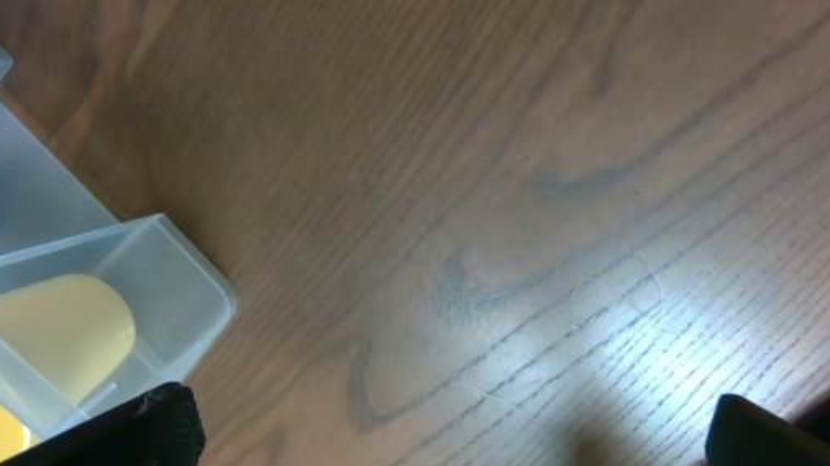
In the photo, the container at column 45, row 238 is found to the left of the gripper.
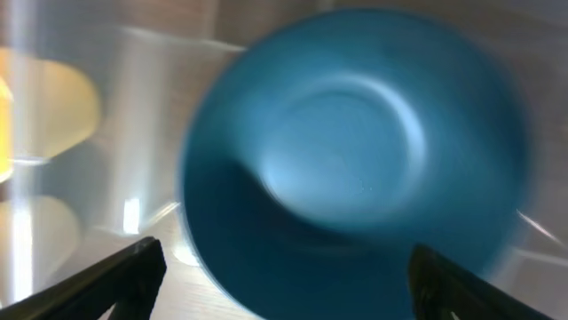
In the photo, the blue bowl at column 356, row 159 is found to the right of the gripper.
